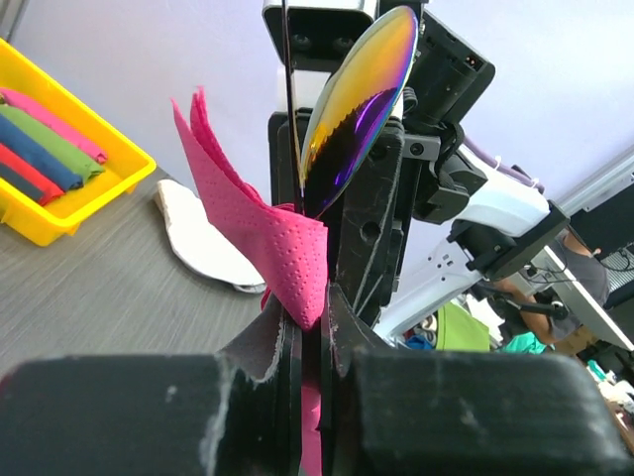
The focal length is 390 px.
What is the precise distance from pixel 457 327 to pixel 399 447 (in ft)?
3.573

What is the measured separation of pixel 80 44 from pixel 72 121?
19.4cm

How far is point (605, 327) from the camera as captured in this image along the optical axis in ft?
3.099

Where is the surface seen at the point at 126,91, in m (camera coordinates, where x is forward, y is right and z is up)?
(0.745, -0.370, 0.287)

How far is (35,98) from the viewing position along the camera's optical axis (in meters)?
0.611

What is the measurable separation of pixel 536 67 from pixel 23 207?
798 mm

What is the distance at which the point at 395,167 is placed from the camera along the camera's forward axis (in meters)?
0.160

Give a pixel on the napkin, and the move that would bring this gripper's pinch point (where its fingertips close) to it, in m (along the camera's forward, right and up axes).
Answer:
(267, 232), offset (-0.055, -0.009, 0.020)

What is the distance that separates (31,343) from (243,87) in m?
0.534

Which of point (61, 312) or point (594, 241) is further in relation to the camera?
point (594, 241)

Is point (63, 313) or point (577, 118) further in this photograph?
point (577, 118)

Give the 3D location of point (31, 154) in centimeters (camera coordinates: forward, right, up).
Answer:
(52.9, -39.5, 11.8)

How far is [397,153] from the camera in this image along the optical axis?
158 millimetres

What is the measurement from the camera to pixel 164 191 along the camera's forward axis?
0.645m

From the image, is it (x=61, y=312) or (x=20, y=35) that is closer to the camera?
(x=61, y=312)

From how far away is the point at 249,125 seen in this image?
75.9cm

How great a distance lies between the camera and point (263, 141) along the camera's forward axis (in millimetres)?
772

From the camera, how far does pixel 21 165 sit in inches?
19.89
